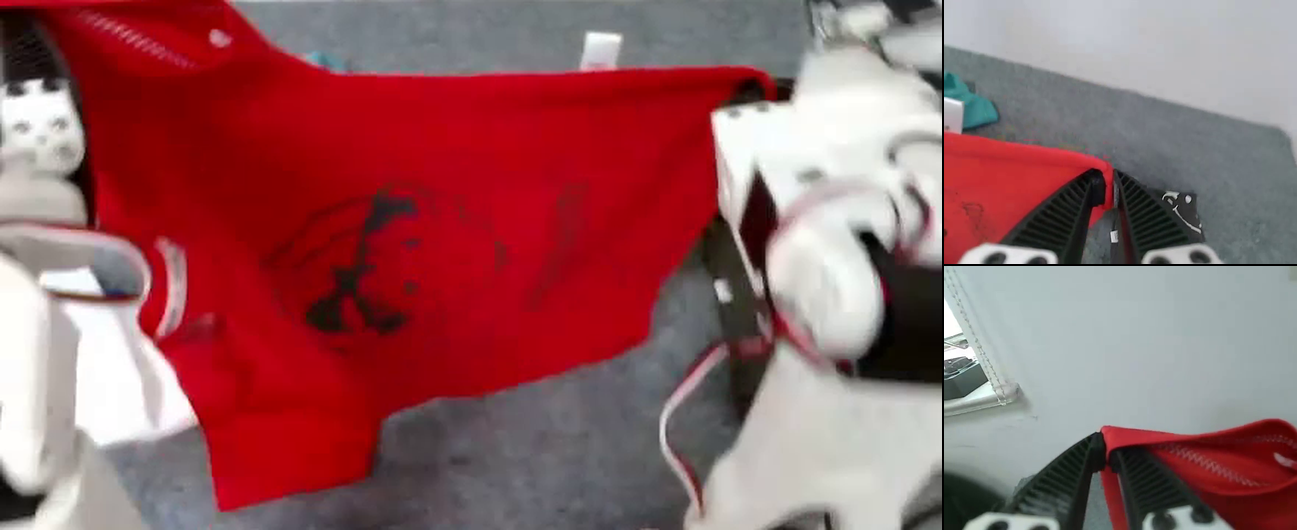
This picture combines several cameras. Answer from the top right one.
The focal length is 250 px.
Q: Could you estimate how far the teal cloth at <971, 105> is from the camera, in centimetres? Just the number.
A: 39.6
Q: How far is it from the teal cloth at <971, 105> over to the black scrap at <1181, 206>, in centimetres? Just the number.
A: 37.2
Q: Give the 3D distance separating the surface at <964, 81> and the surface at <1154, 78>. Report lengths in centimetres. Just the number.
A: 36.5
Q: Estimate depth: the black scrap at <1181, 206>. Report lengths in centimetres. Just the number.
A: 40.1
